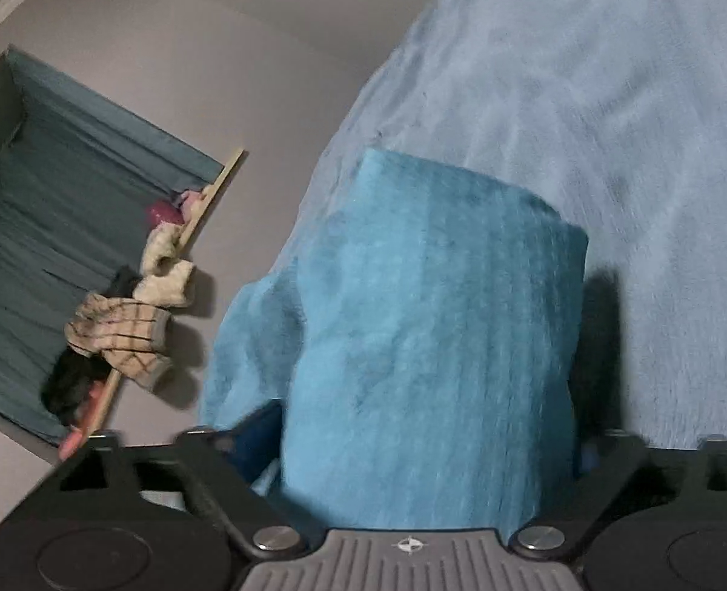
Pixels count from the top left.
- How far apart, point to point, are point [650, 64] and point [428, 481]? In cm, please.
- About 22.5 centimeters apart.
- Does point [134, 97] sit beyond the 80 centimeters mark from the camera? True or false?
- true
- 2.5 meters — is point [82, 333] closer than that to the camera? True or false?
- true
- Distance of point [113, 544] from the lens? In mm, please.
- 50 millimeters or so.
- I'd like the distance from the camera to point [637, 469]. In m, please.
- 0.070 meters.
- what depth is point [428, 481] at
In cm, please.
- 9.2 centimeters or so.
